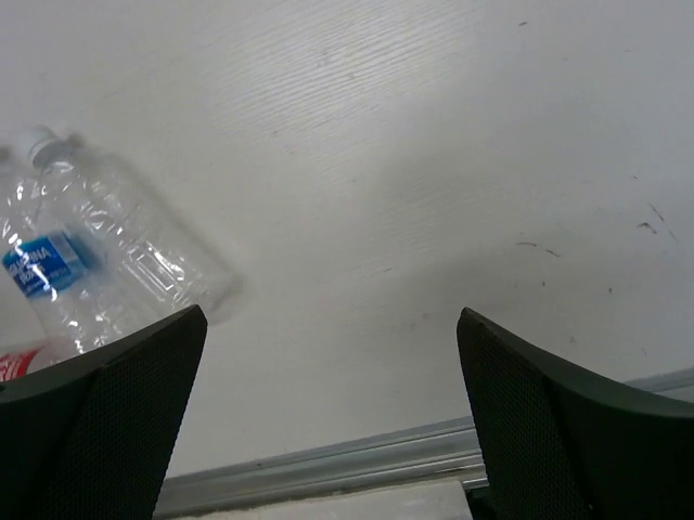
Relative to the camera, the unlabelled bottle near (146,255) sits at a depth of 40.5 cm.
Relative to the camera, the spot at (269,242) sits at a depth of 37.9 cm.
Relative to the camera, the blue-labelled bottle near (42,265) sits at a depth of 36.8 cm.
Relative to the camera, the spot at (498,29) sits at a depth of 30.1 cm.
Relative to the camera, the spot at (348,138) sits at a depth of 34.1 cm.
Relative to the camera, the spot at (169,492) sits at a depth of 49.1 cm.
